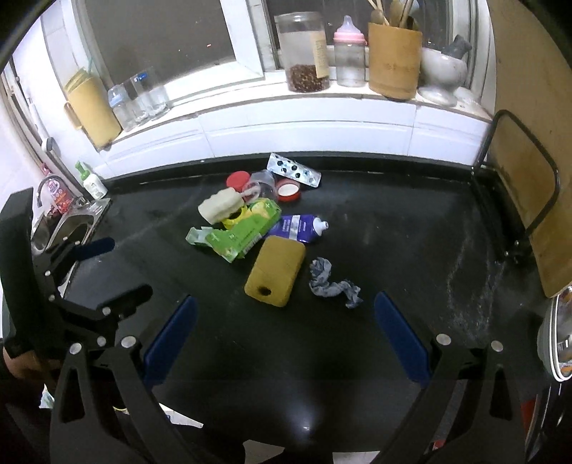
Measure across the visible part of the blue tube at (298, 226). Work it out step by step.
Actual size ≈ 8.1 cm
Edges: (277, 222), (322, 232)
Size in the image = √((322 - 277)² + (232 - 222)²) = 46 px
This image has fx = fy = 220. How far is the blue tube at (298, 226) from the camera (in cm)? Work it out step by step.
Depth = focal length · actual size / size in the image = 220 · 8.1 / 46 = 38.7 cm
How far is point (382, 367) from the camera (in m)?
0.24
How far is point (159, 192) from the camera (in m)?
0.53
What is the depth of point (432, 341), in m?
0.07
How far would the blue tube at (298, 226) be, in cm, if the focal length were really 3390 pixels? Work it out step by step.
Depth = focal length · actual size / size in the image = 3390 · 8.1 / 46 = 596.9 cm
